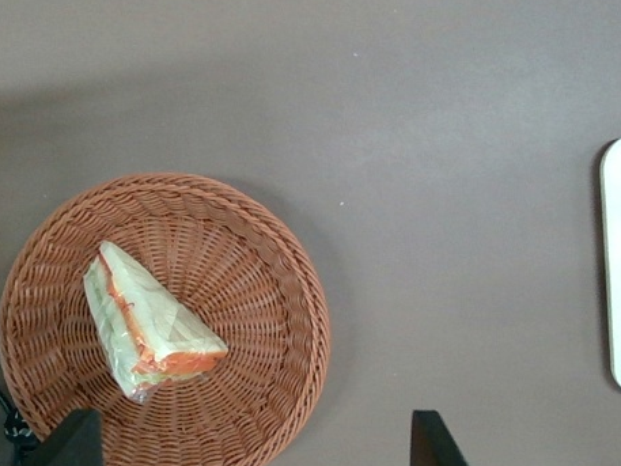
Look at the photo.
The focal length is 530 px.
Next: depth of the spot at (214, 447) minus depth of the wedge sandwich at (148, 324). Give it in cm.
9.2 centimeters
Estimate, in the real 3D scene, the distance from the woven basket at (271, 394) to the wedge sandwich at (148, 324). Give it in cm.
15.7 centimeters
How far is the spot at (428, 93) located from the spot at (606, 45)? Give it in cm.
17.9 centimeters
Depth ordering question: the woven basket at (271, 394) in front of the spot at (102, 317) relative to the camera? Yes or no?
no
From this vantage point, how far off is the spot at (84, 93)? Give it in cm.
49.4 centimeters
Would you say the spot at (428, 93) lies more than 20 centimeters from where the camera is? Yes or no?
yes
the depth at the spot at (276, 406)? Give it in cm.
48.8 centimeters
